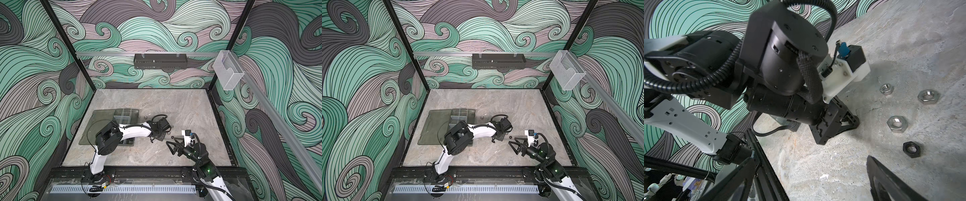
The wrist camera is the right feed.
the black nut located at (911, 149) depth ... 6.4 in
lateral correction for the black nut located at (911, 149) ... right
